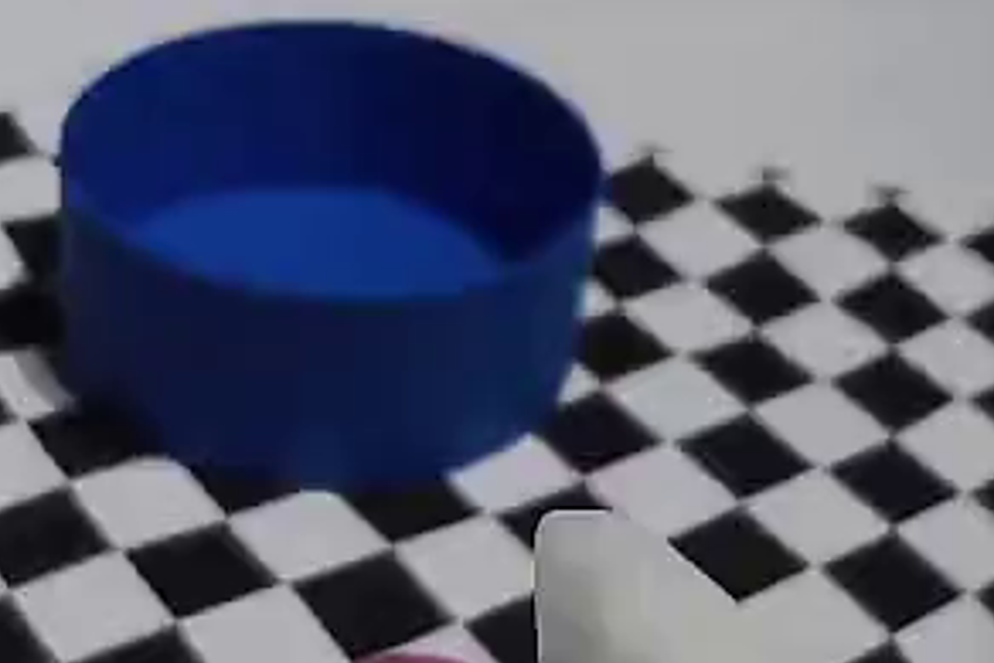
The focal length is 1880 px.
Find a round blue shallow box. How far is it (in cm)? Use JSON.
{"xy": [331, 219], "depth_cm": 39.3}
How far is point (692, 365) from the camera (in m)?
0.36
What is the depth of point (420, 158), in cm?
39.4
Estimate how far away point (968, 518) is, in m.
0.32
